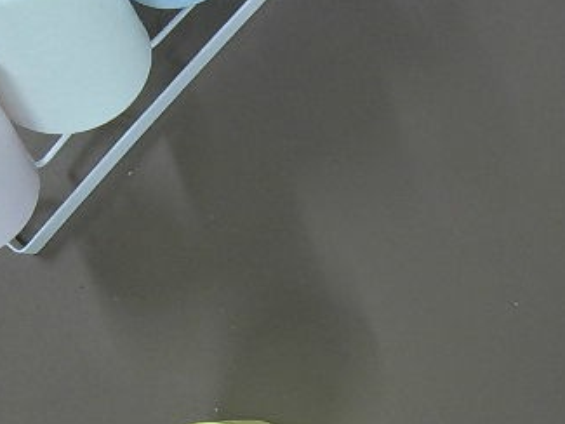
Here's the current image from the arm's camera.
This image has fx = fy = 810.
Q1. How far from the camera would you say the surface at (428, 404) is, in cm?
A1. 40.6 centimeters

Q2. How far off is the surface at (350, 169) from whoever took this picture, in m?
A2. 0.429 meters

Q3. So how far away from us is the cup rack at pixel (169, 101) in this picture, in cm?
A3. 45.1 centimeters

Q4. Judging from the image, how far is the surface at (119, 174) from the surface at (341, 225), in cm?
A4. 12.5 centimeters

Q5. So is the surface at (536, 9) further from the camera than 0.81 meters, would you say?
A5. nope

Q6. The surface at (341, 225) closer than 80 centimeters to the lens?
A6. yep

